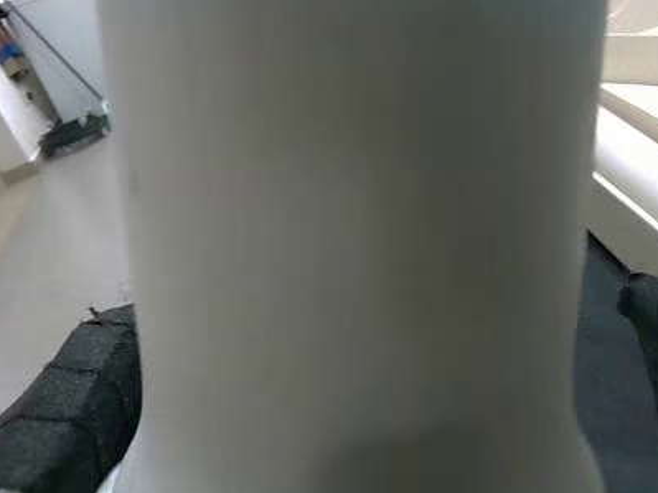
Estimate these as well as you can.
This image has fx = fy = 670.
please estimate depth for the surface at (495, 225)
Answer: Approximately 61 millimetres.
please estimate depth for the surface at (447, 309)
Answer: Approximately 61 millimetres.
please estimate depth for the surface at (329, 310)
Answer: Approximately 60 millimetres.
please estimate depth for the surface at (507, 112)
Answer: Approximately 57 millimetres.
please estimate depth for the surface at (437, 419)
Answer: Approximately 63 millimetres.
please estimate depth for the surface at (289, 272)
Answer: Approximately 61 millimetres.
